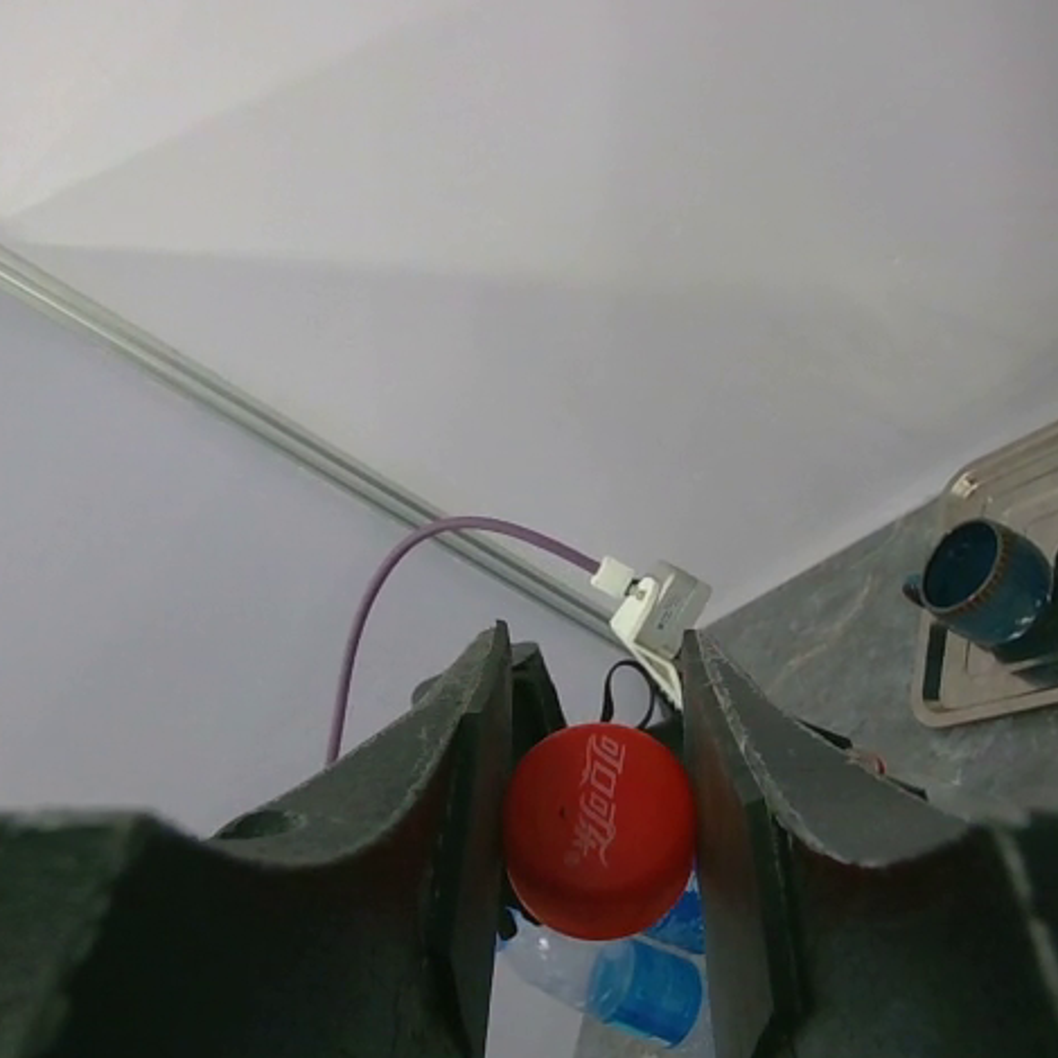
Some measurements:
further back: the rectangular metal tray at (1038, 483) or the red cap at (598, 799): the rectangular metal tray
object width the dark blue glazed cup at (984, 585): 8.7 cm
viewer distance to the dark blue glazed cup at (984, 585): 60.6 cm
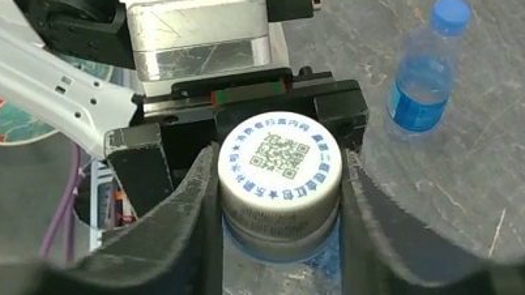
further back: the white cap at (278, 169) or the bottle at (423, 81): the bottle
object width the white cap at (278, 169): 2.7 cm
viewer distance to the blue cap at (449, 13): 45.1 cm
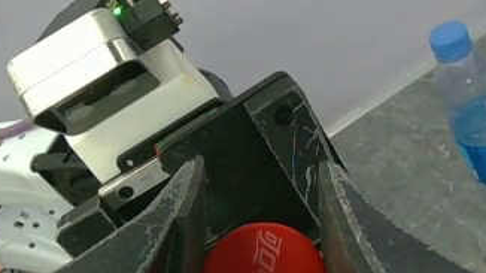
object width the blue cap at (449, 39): 3.1 cm
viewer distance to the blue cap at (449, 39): 48.3 cm
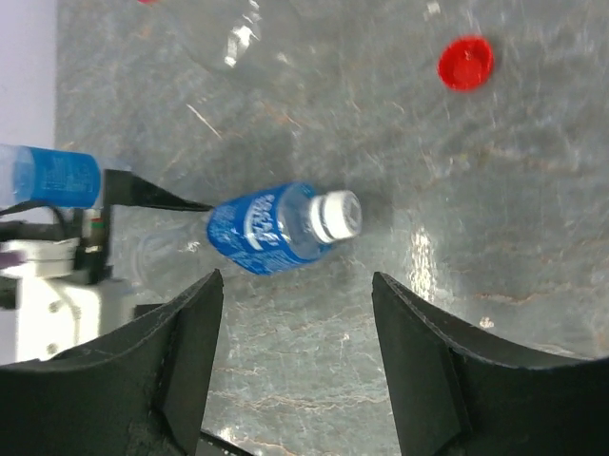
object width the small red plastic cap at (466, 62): 3.1 cm
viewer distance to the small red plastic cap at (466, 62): 22.2 cm
